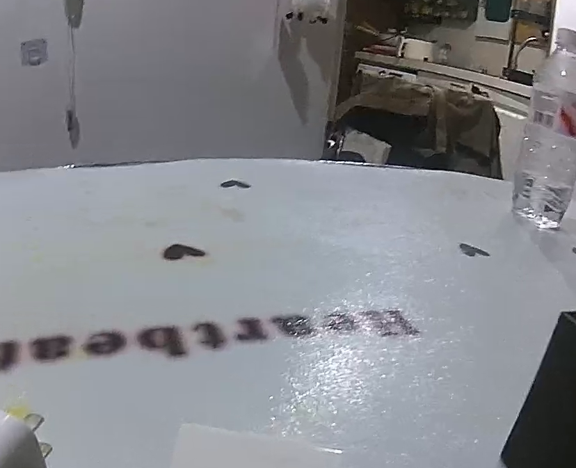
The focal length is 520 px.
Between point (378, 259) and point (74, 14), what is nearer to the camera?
point (378, 259)

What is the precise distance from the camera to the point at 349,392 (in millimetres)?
215

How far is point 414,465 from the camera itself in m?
0.177

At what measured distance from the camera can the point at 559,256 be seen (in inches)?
17.53

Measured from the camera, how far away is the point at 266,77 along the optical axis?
1141mm

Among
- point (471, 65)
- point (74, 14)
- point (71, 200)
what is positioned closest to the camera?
point (71, 200)

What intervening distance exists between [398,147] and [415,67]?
1.629 metres

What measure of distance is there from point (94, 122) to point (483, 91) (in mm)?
1739

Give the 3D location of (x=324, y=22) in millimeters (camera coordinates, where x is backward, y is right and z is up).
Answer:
(-1118, 89, 489)

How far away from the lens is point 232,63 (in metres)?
1.104

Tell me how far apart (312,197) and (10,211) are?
264mm

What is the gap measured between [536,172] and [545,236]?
0.074 m

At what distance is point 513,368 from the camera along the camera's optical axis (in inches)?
9.86

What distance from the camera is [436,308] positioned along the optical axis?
30.2 centimetres

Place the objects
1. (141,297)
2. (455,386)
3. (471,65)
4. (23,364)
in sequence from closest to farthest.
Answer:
(23,364)
(455,386)
(141,297)
(471,65)

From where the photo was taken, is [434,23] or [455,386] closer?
[455,386]

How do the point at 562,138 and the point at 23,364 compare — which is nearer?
the point at 23,364

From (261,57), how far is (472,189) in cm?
66.3

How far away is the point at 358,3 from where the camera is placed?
319.8cm

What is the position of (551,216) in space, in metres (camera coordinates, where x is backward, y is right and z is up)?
(-0.521, 0.286, 0.035)

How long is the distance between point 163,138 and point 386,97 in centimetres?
50.5

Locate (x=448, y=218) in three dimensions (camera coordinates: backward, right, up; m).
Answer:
(-0.484, 0.152, 0.020)

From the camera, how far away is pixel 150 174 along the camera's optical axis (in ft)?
1.646
